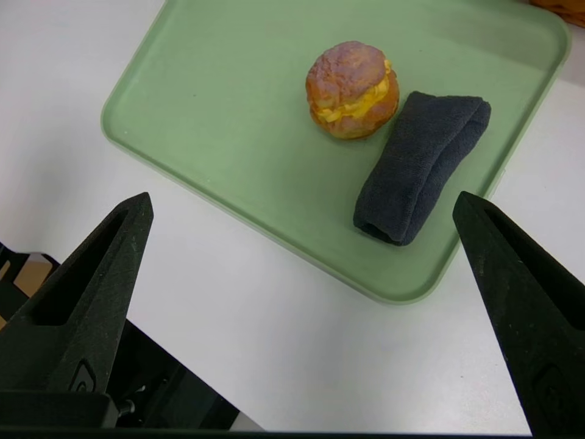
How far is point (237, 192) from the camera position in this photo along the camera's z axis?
37.6 cm

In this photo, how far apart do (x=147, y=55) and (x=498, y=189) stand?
1.254 ft

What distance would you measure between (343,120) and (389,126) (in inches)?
1.91

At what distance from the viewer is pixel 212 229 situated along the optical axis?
375 mm

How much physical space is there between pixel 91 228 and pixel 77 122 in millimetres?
133

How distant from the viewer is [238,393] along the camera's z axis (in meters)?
0.338

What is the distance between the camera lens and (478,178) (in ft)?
1.072

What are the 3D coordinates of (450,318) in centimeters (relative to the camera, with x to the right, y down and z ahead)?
(12.1, 7.7, 31.2)

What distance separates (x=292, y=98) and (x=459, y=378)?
27.8 centimetres

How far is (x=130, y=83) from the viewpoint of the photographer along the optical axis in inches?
17.09

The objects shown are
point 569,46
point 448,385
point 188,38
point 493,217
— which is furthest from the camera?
point 188,38

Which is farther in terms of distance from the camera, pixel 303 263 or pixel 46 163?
pixel 46 163

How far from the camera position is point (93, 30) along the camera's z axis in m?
0.469

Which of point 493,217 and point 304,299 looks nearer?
point 493,217

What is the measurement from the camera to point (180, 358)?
0.358 meters

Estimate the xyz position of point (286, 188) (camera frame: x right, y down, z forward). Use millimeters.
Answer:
(-6, -29, 364)

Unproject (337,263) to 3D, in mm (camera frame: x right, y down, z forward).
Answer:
(37, 37, 339)

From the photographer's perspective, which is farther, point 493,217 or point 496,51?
point 496,51

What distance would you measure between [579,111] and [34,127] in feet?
1.830

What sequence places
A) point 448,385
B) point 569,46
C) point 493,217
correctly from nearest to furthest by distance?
point 493,217, point 448,385, point 569,46

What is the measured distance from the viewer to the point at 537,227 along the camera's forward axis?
0.311 m

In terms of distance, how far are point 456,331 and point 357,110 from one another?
18.9 centimetres

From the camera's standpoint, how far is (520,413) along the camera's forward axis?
289mm
